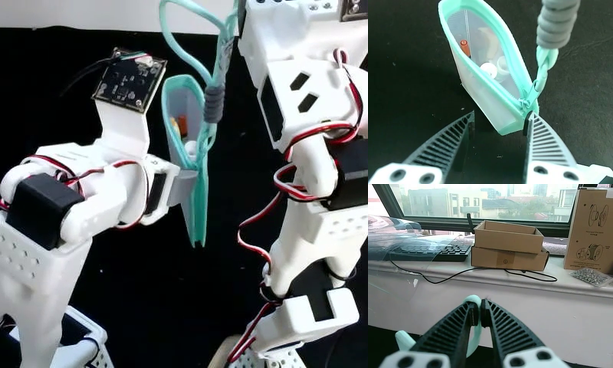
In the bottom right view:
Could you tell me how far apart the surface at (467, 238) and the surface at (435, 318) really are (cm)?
around 24.6 cm
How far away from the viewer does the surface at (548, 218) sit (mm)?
around 625 mm
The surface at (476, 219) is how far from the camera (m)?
around 0.668 m
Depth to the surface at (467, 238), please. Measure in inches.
around 20.7 in
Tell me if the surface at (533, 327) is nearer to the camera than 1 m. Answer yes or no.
yes
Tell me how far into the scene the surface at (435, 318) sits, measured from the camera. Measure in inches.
around 18.4 in
